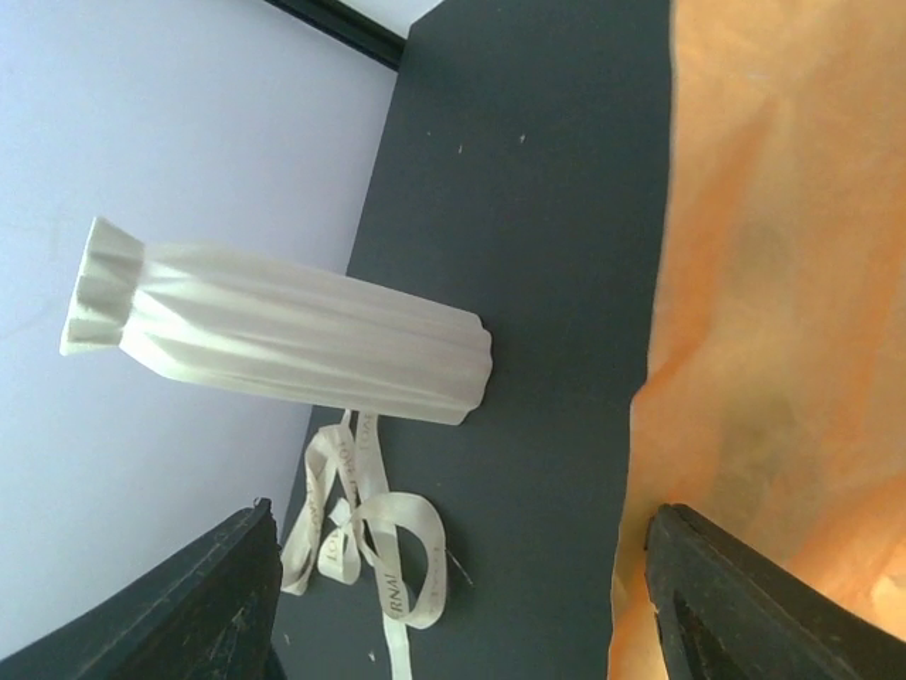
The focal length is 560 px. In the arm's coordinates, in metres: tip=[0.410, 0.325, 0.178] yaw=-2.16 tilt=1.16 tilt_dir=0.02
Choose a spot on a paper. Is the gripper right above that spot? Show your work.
Paper: pixel (208, 315)
Where the gripper would land: (837, 552)
Offset right in the picture ≈ -0.190 m
Offset up in the picture ≈ 0.112 m
Picture right, in the arm's axes = (cos(yaw), sin(yaw)) = (cos(-2.16), sin(-2.16)) = (-0.556, -0.831)
Picture up, in the arm's axes = (-sin(yaw), cos(yaw)) = (0.831, -0.556)
Move = offset right × picture right + offset up × picture up = -0.190 × (-0.556, -0.831) + 0.112 × (0.831, -0.556) = (0.199, 0.096) m
New position = tip + move = (0.410, 0.325) + (0.199, 0.096) = (0.609, 0.421) m
Length of the move = √(0.199² + 0.096²) = 0.221 m
Lined up (within 0.02 m)? 0.221 ≥ 0.02, so no
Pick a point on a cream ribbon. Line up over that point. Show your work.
Cream ribbon: pixel (334, 454)
Where the gripper would land: (837, 552)
Offset right in the picture ≈ -0.389 m
Offset up in the picture ≈ 0.095 m
Picture right, in the arm's axes = (cos(yaw), sin(yaw)) = (cos(-2.16), sin(-2.16)) = (-0.556, -0.831)
Picture up, in the arm's axes = (-sin(yaw), cos(yaw)) = (0.831, -0.556)
Move = offset right × picture right + offset up × picture up = -0.389 × (-0.556, -0.831) + 0.095 × (0.831, -0.556) = (0.295, 0.270) m
New position = tip + move = (0.410, 0.325) + (0.295, 0.270) = (0.705, 0.595) m
Length of the move = √(0.295² + 0.270²) = 0.400 m
Lined up to begin with (within 0.02 m)? 0.400 ≥ 0.02, so no
